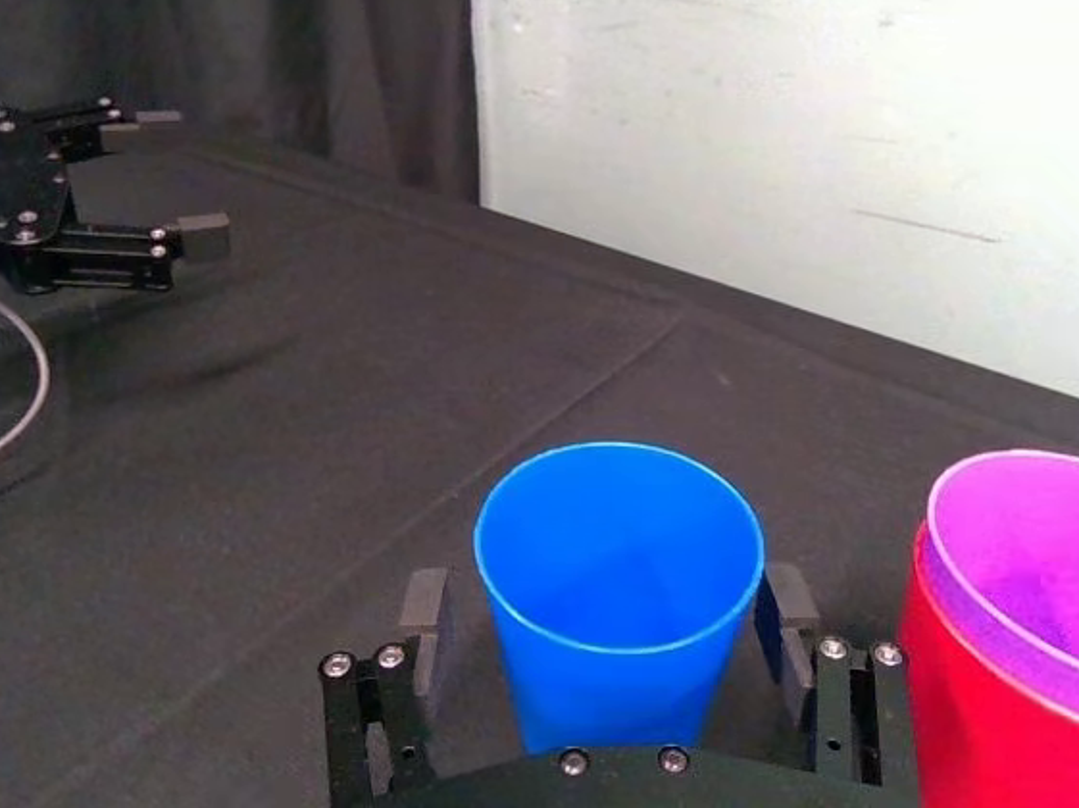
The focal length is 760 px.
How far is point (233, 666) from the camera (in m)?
0.232
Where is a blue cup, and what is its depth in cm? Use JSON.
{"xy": [620, 599], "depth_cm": 21.7}
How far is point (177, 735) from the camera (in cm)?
21.3
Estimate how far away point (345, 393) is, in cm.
35.7
